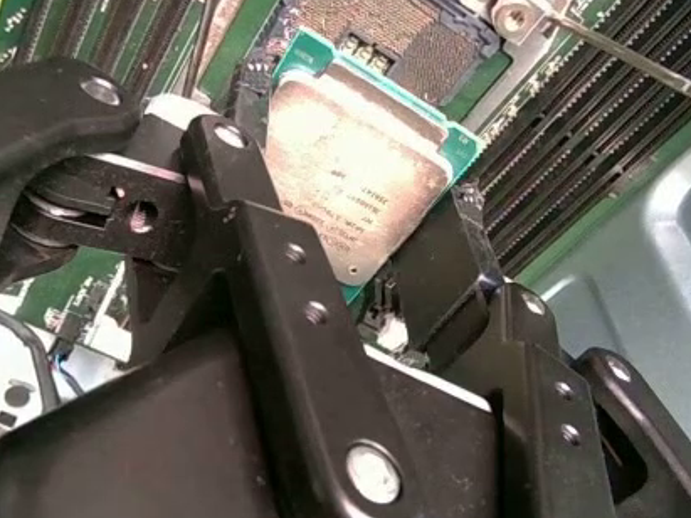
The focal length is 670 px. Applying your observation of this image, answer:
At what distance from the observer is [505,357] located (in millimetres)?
112

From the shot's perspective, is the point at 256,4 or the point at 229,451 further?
the point at 256,4

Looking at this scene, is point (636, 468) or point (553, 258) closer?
point (636, 468)

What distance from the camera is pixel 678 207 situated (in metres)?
0.192

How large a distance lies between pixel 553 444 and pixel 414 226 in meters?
0.078

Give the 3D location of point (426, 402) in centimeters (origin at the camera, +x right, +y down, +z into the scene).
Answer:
(1.1, 2.0, 9.3)

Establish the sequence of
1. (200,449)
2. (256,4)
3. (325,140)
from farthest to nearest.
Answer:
(256,4)
(325,140)
(200,449)

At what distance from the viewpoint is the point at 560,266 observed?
21.5 centimetres

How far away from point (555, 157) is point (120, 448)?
160 mm

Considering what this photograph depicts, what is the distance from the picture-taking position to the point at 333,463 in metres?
0.065

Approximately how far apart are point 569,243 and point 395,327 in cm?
5.9

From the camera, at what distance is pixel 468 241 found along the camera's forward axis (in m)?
0.144

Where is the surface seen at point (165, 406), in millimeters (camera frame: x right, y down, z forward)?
(-19, 16, 69)

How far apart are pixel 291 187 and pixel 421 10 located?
2.21 inches

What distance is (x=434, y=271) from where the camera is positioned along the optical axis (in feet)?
0.493

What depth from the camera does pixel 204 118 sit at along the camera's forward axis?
0.118 metres

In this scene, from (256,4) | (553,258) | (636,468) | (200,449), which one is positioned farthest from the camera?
(553,258)

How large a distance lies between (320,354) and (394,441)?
13mm

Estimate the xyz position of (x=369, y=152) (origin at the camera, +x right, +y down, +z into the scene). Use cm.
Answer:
(0.5, -2.3, 14.7)

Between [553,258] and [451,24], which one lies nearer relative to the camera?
[451,24]

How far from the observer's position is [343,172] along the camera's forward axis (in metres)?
0.148

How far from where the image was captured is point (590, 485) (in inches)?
3.45

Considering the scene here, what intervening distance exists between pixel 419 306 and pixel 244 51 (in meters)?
0.079
